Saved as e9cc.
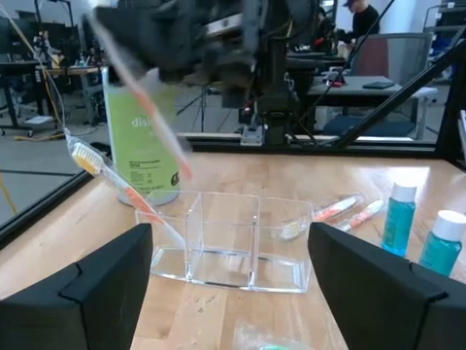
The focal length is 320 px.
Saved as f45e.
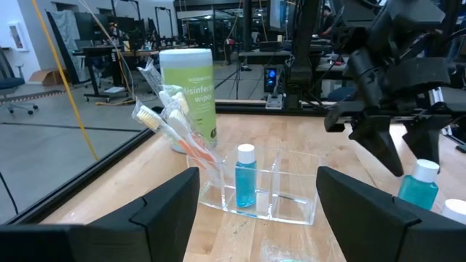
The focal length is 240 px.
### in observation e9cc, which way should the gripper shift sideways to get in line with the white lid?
right

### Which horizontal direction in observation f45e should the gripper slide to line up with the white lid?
right

